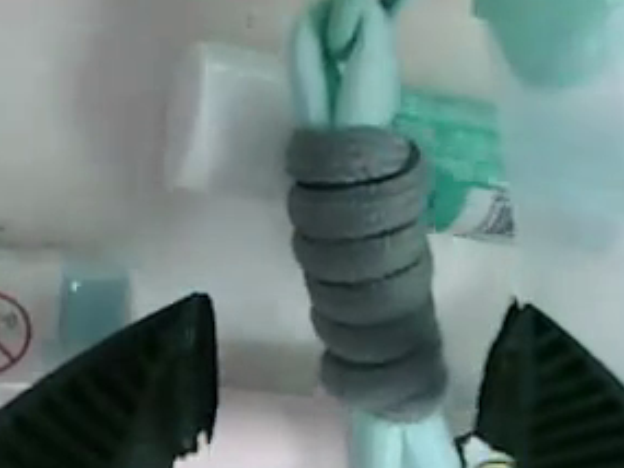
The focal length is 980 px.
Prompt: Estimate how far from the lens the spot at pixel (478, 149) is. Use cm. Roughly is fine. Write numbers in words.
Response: Sixteen centimetres.

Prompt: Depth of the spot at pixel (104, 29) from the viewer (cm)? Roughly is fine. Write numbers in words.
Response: Fourteen centimetres.

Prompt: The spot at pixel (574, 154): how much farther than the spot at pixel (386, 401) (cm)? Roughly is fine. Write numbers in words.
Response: Three centimetres.

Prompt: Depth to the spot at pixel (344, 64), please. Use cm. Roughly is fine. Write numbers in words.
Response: Thirteen centimetres.

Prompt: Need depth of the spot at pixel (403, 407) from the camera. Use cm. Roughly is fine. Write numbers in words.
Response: Thirteen centimetres.

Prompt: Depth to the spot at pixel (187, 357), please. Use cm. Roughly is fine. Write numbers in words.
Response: Twelve centimetres.

